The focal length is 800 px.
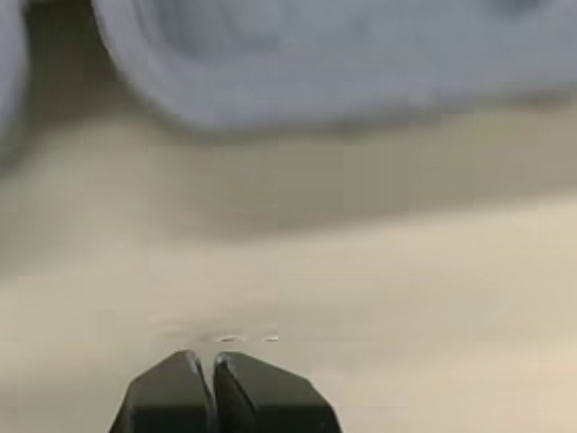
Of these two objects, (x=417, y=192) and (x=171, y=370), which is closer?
(x=171, y=370)

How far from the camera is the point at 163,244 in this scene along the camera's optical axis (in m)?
0.104

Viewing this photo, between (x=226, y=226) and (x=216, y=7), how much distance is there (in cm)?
2.7

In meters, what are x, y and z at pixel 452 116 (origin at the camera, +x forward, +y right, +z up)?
(0.113, 0.021, 0.013)

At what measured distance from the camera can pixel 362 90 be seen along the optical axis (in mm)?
96

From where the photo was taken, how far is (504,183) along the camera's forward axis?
113mm

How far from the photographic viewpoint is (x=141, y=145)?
0.346 feet

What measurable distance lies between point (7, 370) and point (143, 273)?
0.022 meters

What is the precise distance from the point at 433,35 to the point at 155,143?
0.037 metres

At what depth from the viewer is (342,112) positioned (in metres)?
0.095

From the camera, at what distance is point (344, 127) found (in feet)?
0.363

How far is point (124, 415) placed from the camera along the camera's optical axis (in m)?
0.076

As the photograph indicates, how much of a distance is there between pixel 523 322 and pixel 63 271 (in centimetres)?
6.2

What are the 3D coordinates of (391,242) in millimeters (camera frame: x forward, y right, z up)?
(110, 13, -4)

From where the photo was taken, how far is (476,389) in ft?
0.360

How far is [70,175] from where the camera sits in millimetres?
104

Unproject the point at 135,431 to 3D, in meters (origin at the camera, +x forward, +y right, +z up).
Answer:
(0.071, -0.014, -0.020)

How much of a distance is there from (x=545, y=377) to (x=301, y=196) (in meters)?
0.041

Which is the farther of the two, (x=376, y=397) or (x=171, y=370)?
(x=376, y=397)
